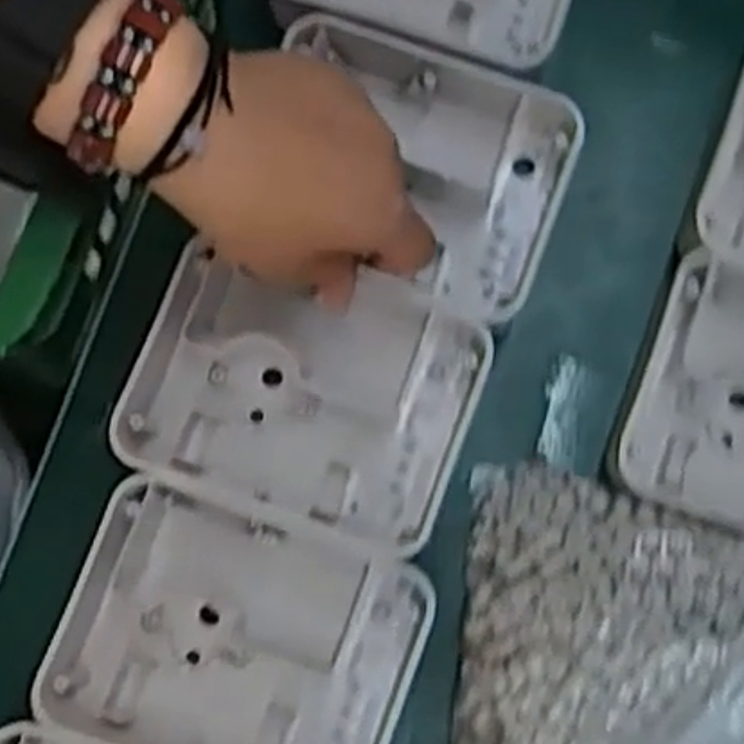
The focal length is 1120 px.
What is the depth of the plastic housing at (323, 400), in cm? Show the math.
Endpoints: (148, 332), (461, 446)
Actual span ≈ 13.4 cm
Span in pixels = √((461 − 148)² + (446 − 332)²) = 333 px
Depth = focal length × actual span / span in pixels = 1120 × 13.4 / 333 = 45.1 cm
